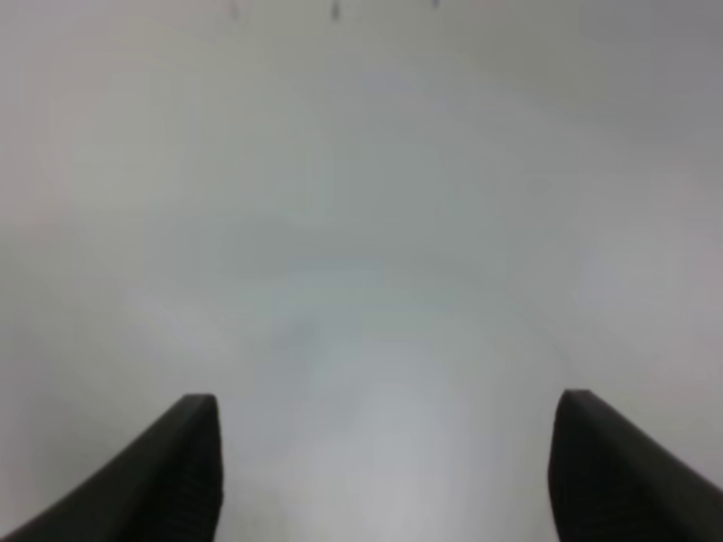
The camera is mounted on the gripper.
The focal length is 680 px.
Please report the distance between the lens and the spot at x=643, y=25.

Roughly 21.2 cm.

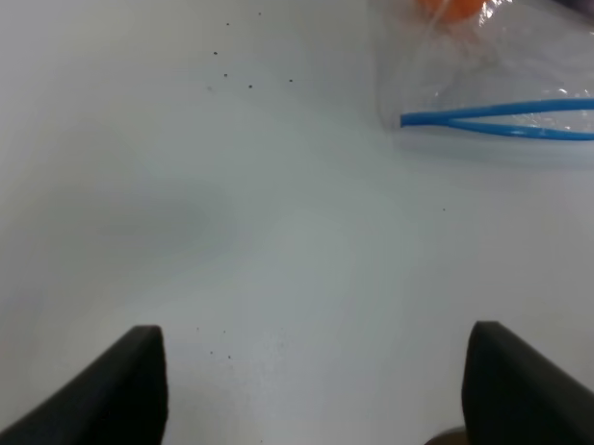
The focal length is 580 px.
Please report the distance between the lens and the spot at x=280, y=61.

Roughly 49.2 cm.

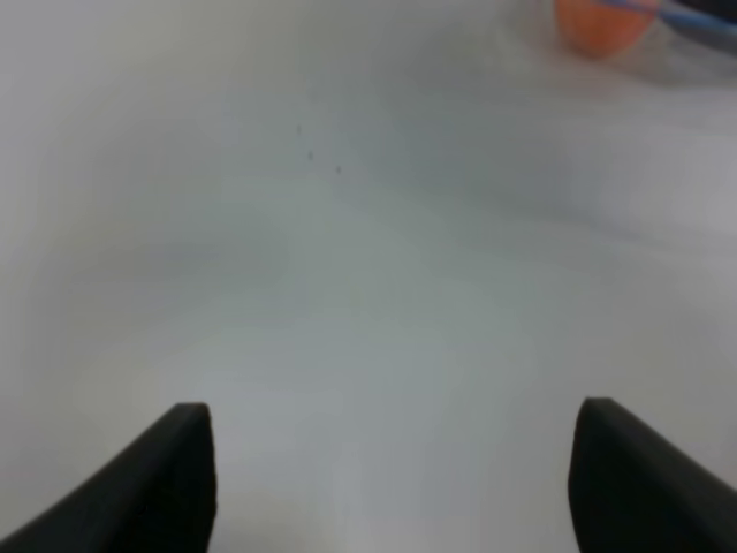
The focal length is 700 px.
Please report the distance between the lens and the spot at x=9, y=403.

Roughly 39.2 cm.

